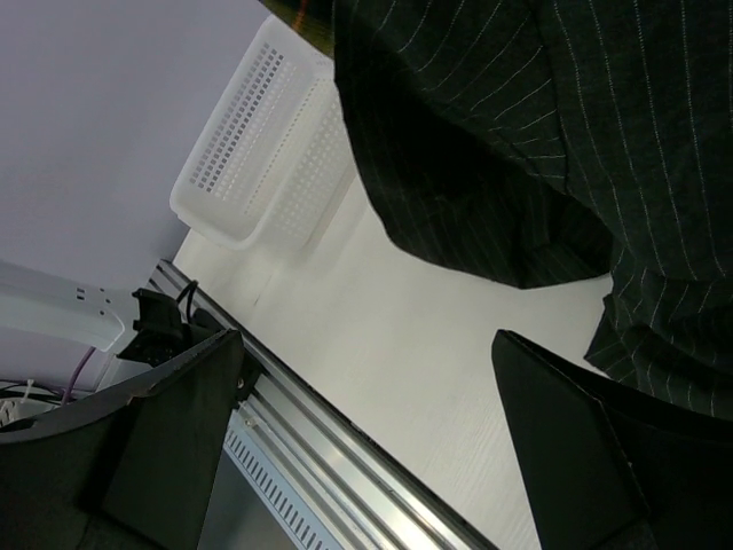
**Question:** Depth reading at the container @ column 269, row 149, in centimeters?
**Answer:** About 74.7 cm.

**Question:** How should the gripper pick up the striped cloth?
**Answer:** Pinch a loose edge and lift slowly.

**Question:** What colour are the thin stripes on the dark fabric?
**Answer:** The thin stripes are white.

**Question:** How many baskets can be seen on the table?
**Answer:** There is one basket.

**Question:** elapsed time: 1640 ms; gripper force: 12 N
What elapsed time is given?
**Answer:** 1640 ms

